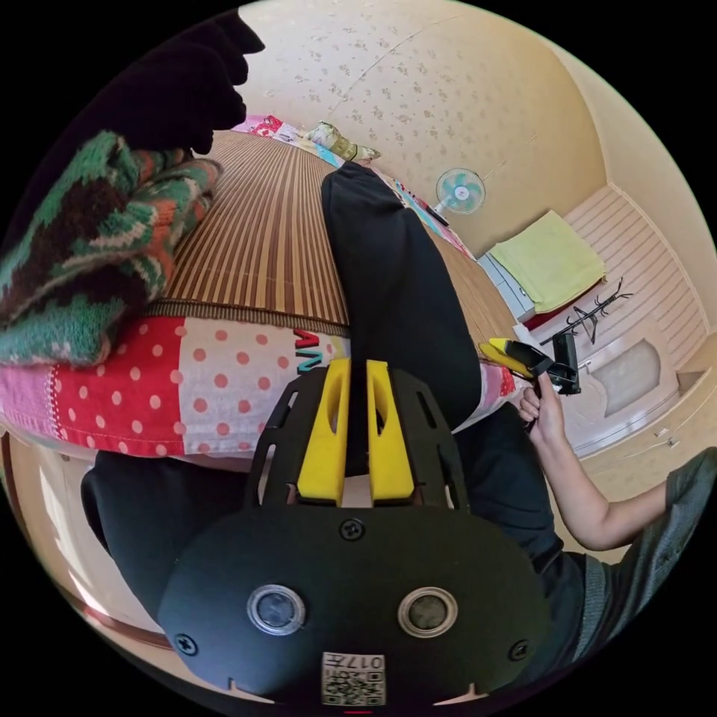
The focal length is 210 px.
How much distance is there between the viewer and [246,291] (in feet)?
0.497

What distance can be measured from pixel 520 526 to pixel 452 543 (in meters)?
0.403

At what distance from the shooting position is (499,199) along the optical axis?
1.280m

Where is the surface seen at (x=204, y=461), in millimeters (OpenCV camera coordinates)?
(-120, 72, 124)

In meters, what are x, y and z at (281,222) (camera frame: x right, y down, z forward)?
(-0.106, -0.188, 0.226)

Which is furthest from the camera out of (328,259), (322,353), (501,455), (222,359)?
(501,455)

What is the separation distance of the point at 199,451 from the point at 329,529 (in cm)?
12.4

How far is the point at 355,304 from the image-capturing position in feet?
0.703

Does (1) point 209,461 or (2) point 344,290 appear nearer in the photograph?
(1) point 209,461

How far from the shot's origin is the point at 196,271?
13.1cm

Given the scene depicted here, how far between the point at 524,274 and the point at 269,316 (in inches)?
90.78

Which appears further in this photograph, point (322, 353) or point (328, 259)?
point (328, 259)

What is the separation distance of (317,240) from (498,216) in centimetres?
219.7

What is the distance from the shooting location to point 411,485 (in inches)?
2.49

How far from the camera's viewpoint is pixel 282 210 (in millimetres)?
244

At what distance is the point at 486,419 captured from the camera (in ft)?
1.593

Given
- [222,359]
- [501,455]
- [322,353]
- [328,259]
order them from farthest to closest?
[501,455]
[328,259]
[322,353]
[222,359]

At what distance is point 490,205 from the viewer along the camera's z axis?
1.344 meters

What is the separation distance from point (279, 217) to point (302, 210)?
0.062m

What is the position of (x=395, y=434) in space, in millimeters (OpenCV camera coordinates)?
(13, 27, 80)

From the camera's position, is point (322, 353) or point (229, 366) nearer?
point (229, 366)

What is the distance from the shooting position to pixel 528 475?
32.3 cm

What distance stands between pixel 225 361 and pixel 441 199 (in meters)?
1.707
